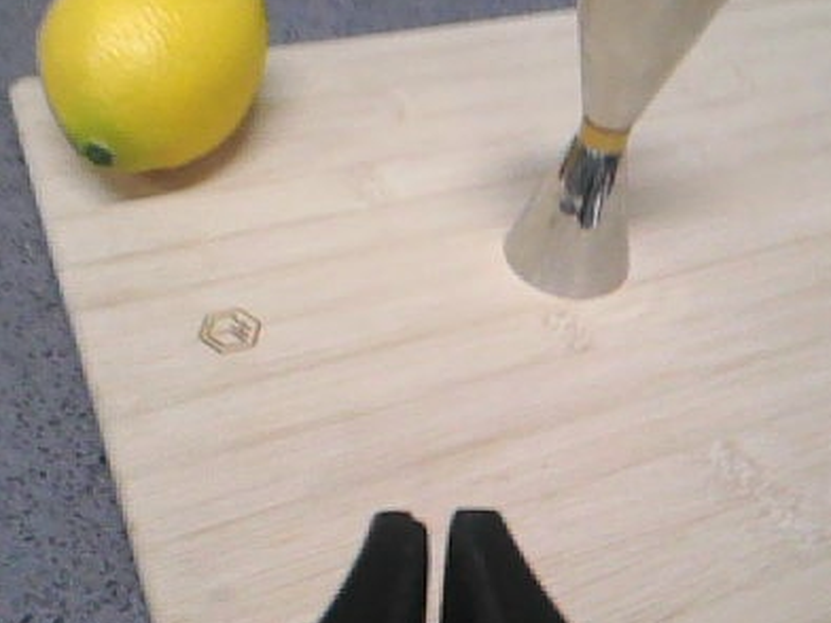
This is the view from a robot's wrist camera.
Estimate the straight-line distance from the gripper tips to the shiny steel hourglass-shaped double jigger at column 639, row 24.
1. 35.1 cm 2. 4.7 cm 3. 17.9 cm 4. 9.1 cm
3.
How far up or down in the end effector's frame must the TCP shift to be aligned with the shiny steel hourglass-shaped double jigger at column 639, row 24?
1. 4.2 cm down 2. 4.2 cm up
2.
